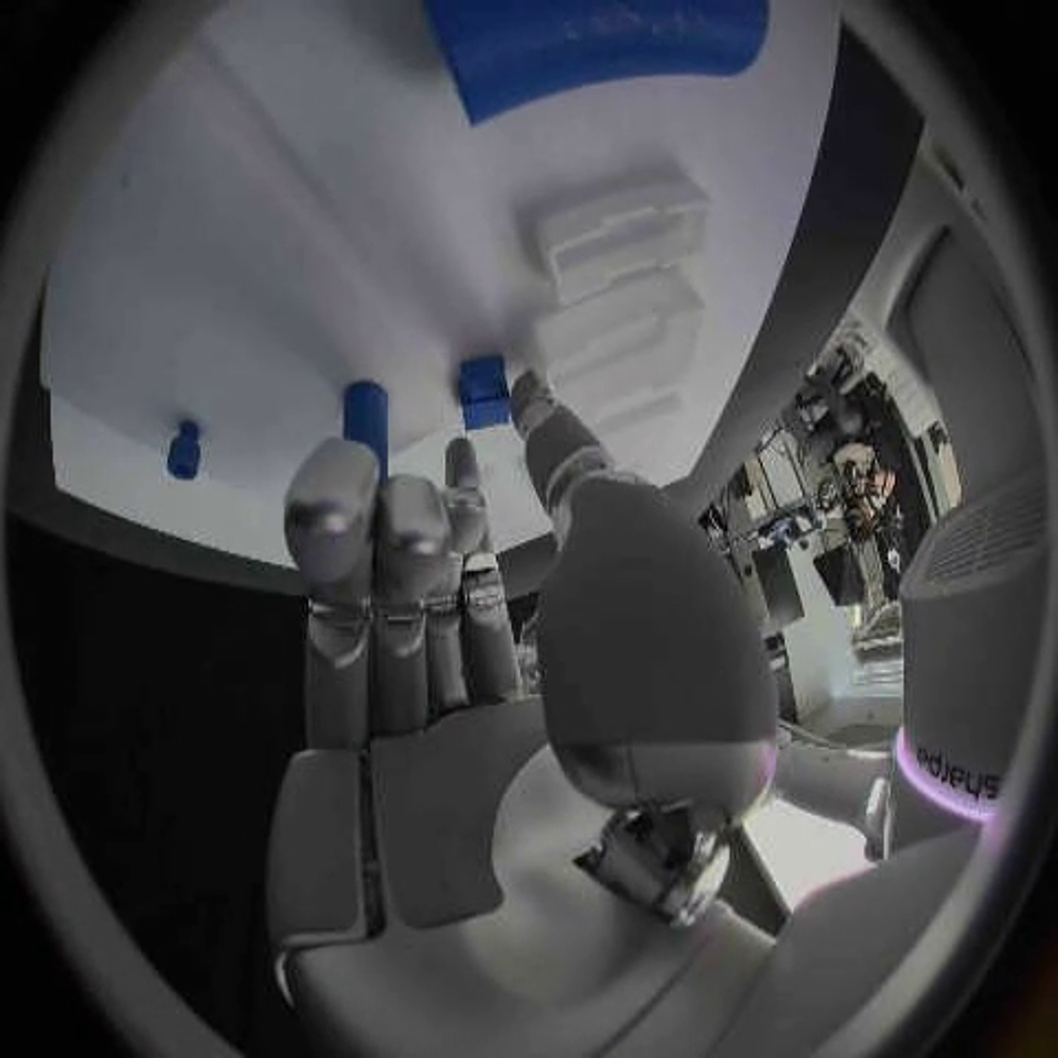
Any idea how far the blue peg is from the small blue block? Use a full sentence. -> A straight line from the blue peg to the small blue block would be 4.4 cm long.
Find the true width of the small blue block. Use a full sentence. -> The width of the small blue block is 1.8 cm.
